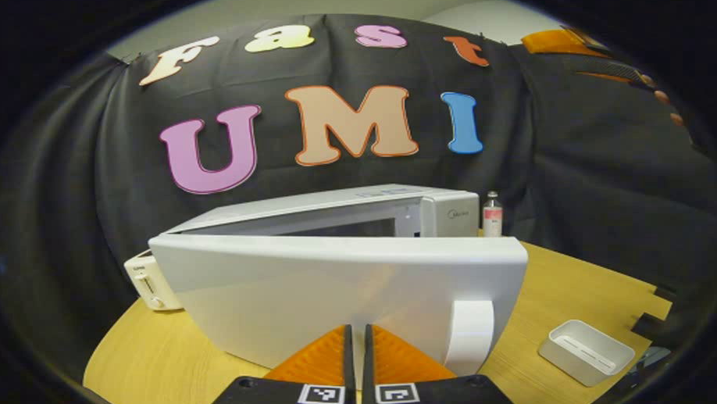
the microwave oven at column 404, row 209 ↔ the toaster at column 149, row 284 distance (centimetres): 52
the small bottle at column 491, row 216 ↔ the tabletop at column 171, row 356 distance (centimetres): 84
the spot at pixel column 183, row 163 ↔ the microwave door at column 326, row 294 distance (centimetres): 65
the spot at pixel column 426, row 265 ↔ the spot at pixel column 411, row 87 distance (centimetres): 74
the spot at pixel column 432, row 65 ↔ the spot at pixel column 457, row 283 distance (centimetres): 84
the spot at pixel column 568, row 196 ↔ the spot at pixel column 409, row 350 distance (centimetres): 95
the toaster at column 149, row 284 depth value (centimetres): 35
